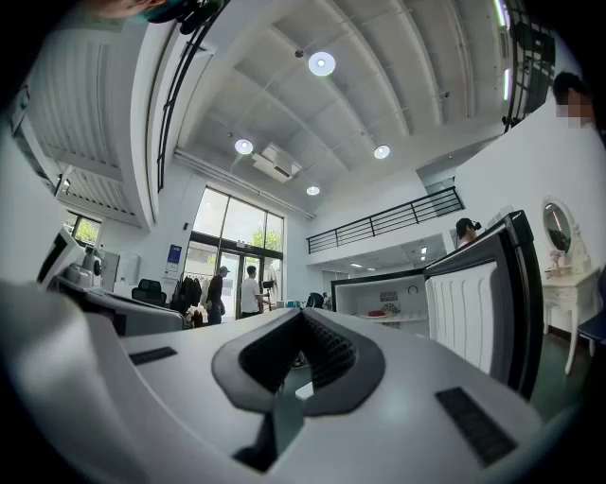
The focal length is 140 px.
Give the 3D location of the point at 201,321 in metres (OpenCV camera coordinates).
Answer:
(-2.595, 2.090, 2.863)

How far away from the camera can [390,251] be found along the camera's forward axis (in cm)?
431.3

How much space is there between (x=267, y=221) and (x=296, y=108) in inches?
154.48

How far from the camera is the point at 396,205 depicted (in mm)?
4244

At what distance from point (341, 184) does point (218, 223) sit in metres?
4.978

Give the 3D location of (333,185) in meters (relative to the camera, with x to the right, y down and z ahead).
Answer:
(1.335, -2.400, 6.045)

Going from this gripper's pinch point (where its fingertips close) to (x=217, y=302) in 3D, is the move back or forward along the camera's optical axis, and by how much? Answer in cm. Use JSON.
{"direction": "forward", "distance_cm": 313.0}

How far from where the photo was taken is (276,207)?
5.474 m

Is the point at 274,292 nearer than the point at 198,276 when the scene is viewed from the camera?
No

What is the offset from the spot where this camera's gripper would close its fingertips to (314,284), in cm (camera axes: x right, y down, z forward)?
(48.3, 185.0, 582.0)

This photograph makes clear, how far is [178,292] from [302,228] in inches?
196.08

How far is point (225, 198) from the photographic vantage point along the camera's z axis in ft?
14.407

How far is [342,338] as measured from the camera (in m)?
0.066

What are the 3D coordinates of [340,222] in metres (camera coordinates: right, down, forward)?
(1.446, -0.672, 5.498)

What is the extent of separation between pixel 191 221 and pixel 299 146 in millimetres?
4014

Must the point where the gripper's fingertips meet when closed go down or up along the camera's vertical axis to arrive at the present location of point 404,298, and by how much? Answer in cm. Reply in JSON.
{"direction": "down", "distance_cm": 21.7}

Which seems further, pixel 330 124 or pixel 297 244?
pixel 297 244

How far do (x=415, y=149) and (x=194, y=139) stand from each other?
7.403 m

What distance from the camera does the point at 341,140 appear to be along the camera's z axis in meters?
4.069

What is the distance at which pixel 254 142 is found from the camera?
12.519ft

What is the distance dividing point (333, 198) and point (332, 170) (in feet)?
3.820

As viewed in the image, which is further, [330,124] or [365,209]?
[365,209]

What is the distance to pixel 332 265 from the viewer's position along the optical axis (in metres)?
5.894

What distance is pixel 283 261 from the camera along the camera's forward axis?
532.1 centimetres

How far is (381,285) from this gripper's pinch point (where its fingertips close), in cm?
68.7
